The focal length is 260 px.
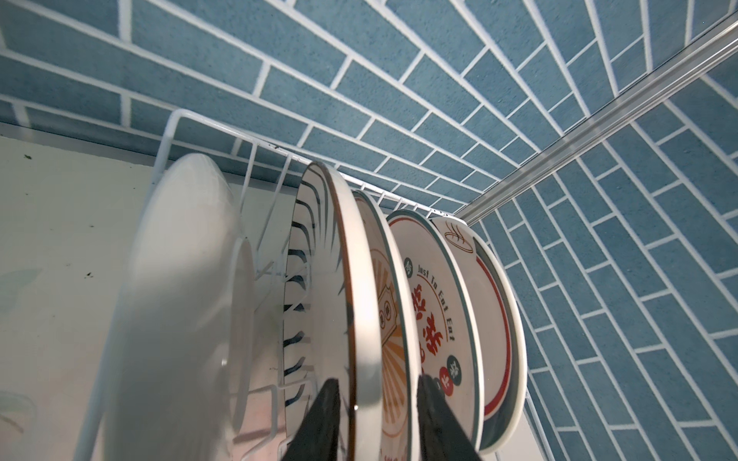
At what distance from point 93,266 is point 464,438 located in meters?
0.273

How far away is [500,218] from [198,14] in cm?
56.9

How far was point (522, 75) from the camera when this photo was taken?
32.6 centimetres

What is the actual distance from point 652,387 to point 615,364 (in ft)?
0.148

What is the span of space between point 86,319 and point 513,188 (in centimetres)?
61.5

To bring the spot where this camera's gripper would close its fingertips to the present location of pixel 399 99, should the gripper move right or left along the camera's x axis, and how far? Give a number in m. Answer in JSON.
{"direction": "right", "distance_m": 0.030}

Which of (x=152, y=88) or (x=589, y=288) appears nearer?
(x=152, y=88)

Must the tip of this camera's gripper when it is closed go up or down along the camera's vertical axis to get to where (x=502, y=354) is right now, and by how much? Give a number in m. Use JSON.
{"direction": "down", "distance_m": 0.024}

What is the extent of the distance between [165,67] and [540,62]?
15.65 inches

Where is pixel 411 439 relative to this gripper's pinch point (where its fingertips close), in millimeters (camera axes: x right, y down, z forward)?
(16, 24, 10)

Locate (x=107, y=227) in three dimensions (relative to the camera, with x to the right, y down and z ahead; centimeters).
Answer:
(-22.1, -1.1, 21.3)

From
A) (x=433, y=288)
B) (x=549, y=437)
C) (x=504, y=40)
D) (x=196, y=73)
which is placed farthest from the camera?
(x=549, y=437)

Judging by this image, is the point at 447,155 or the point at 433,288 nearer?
the point at 433,288

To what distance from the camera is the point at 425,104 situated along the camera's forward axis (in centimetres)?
32.4

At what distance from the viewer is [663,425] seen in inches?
14.74

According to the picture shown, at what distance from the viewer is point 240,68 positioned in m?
0.233

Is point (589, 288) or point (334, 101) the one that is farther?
point (589, 288)

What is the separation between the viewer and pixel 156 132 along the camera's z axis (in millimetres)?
262

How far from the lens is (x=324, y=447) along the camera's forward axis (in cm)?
6.5

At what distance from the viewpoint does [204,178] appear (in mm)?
115

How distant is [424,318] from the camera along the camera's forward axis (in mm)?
222

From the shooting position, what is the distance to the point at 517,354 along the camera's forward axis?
0.173 m

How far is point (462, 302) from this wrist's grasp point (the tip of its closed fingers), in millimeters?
72

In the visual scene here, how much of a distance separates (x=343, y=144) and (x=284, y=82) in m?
0.104

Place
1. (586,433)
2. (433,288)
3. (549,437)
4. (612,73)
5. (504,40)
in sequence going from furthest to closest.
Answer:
(549,437) → (586,433) → (612,73) → (504,40) → (433,288)

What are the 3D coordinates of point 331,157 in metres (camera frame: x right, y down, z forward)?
(-0.060, -0.107, 0.357)

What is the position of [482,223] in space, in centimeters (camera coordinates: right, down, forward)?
(24.9, -3.9, 60.5)
